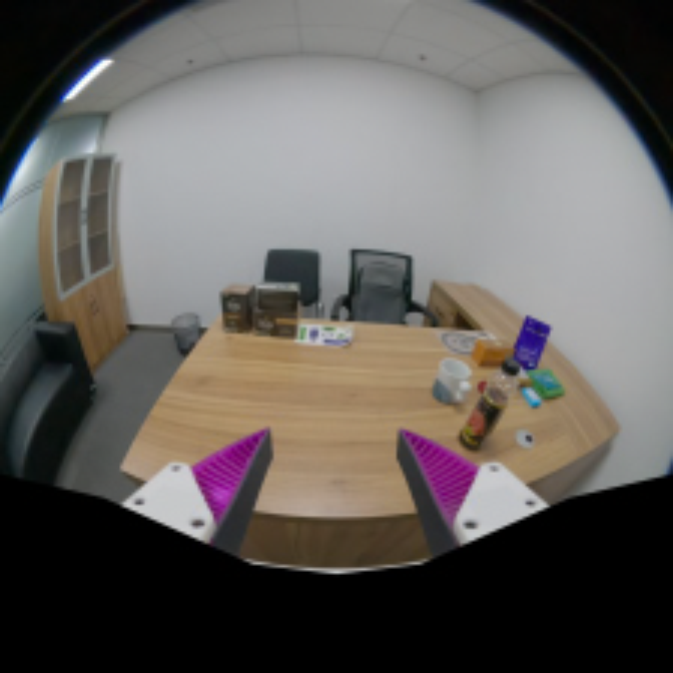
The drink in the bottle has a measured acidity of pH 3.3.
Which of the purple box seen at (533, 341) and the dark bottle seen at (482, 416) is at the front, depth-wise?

dark bottle

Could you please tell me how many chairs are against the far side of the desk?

There are two chairs on the far side of the desk.

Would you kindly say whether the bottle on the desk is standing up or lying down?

The bottle is standing upright.

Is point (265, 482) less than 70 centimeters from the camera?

yes

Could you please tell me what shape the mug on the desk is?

Cylindrical, with a handle

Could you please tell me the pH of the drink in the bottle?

The drink in the bottle has a pH of 3.3.

